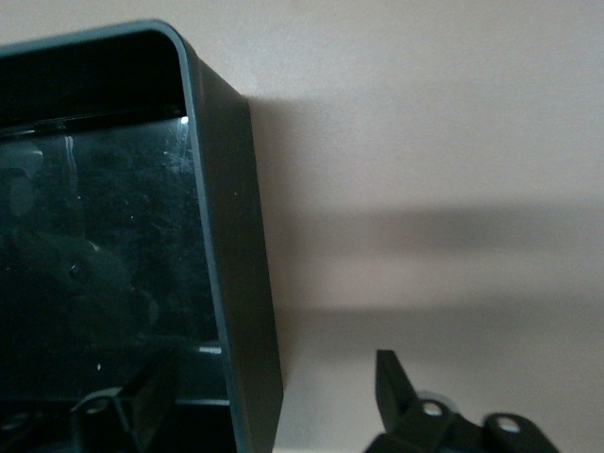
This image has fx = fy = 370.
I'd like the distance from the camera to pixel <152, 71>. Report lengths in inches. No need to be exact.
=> ~7 in
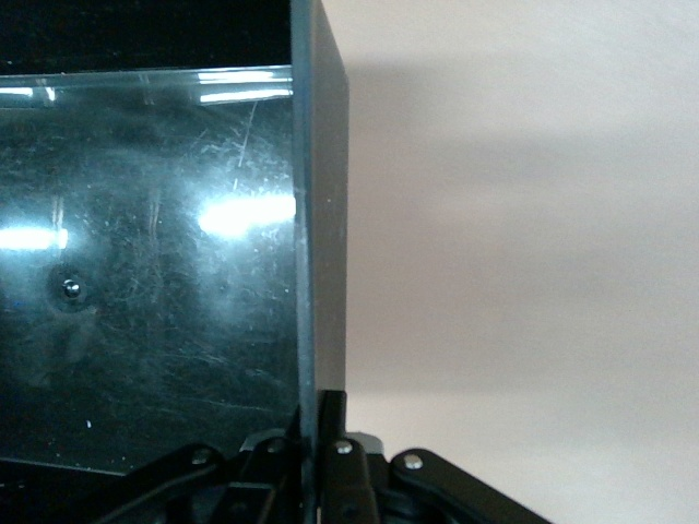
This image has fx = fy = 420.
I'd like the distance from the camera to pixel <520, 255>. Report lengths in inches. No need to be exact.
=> ~13 in
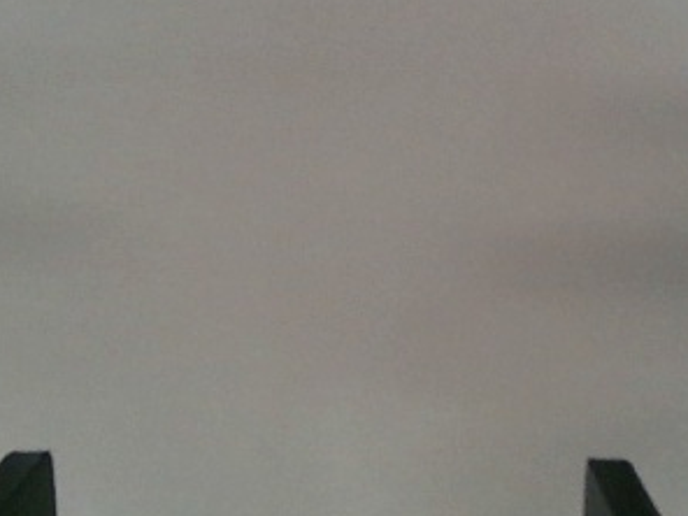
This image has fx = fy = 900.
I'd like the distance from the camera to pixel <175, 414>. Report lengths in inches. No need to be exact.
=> ~24 in
